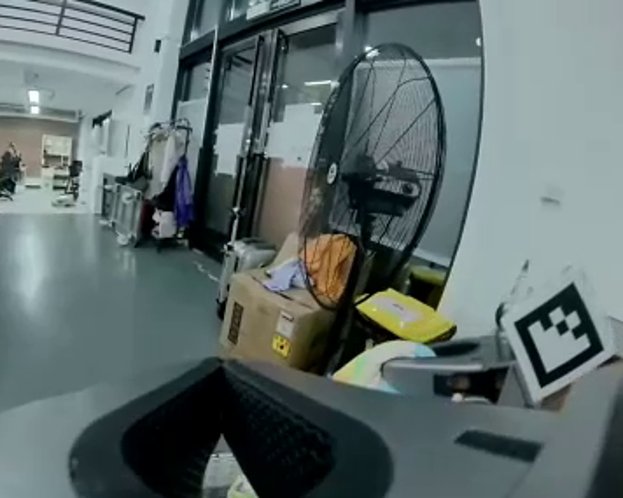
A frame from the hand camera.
The camera sees point (279, 271) at a depth of 1.5 m.
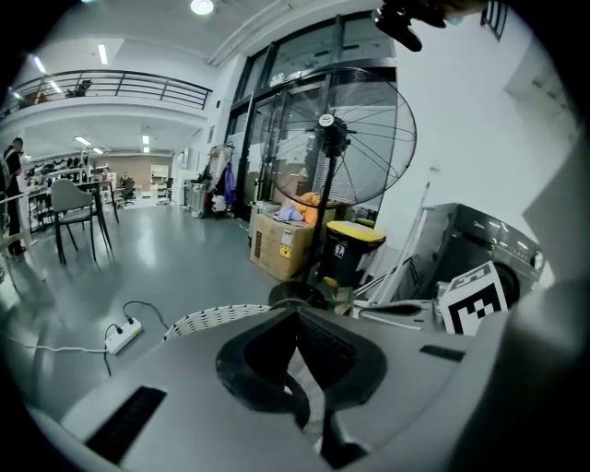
The camera sees point (201, 218) at a depth of 2.6 m.
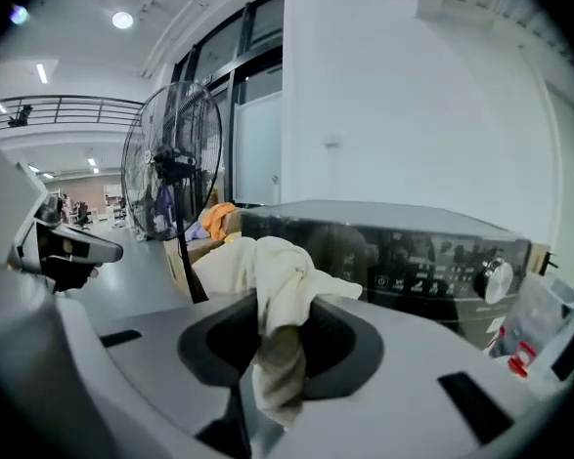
The camera sees point (256, 82) at a depth of 1.4 m.
